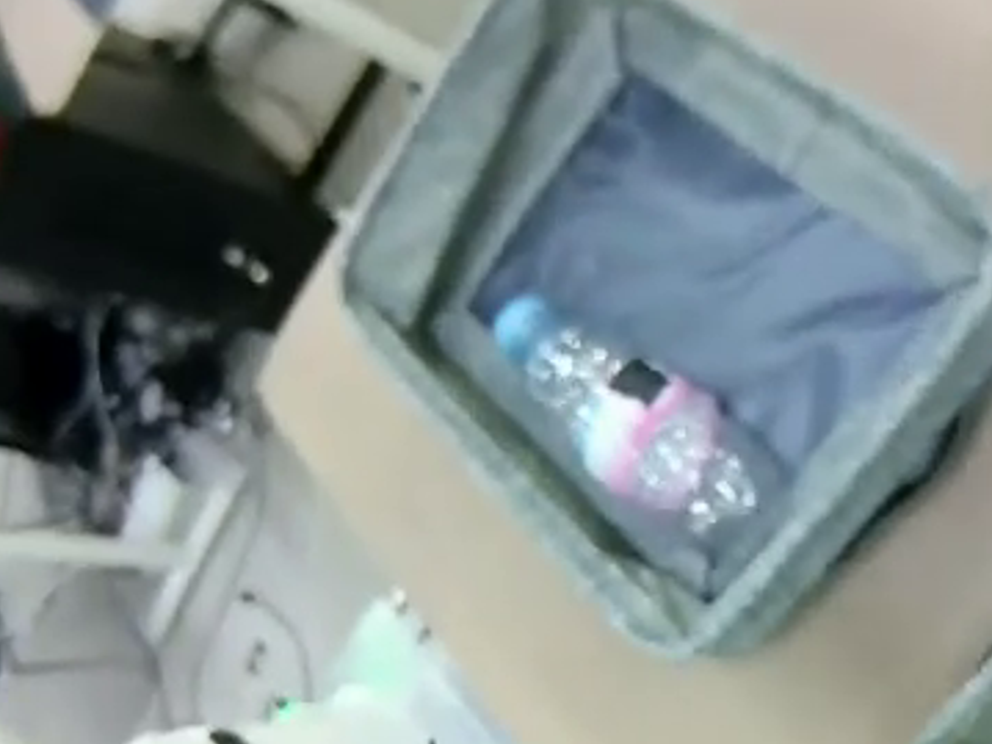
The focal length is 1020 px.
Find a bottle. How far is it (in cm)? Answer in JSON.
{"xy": [645, 427], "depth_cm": 42.5}
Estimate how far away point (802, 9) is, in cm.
46.4
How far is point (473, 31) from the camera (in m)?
0.456
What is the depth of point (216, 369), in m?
2.147
